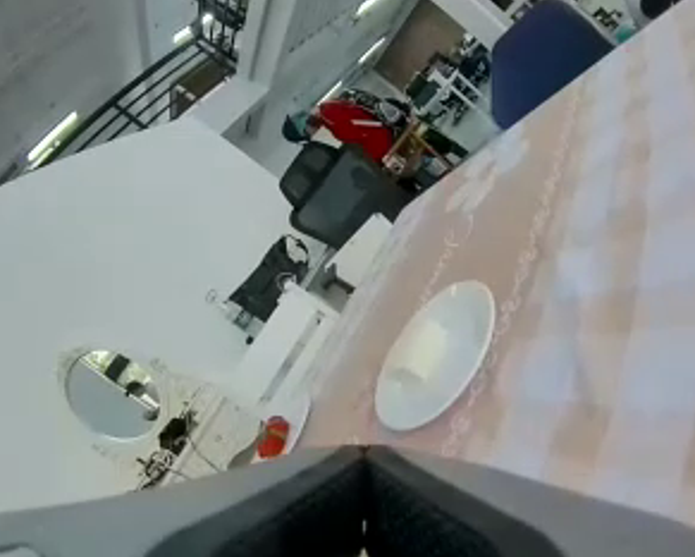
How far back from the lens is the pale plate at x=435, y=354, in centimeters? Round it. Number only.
31
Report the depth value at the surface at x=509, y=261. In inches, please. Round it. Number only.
12
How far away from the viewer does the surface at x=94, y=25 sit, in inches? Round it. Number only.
130
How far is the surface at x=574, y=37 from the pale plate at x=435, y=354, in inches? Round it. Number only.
32
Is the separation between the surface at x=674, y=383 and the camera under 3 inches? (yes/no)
no
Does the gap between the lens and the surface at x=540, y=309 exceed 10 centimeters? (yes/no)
yes
